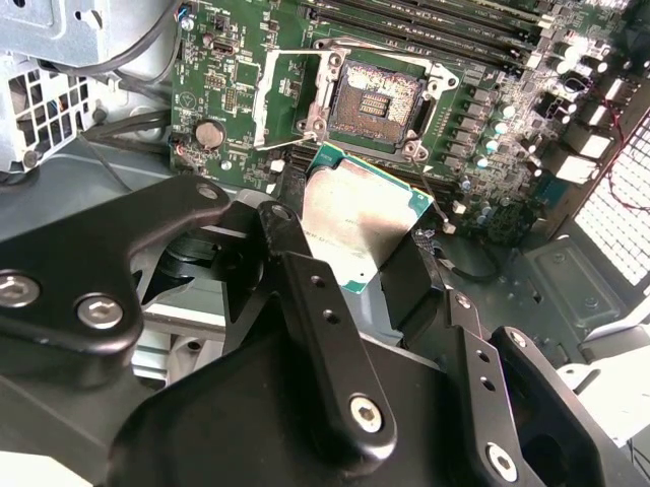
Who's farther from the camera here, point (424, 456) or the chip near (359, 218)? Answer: The chip near (359, 218)
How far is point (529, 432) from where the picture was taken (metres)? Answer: 0.096 m
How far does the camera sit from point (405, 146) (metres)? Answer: 0.301 m
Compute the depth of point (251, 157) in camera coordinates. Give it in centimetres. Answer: 31.5 cm
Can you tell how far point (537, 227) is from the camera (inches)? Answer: 12.5 in
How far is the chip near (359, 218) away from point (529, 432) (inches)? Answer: 3.2 in
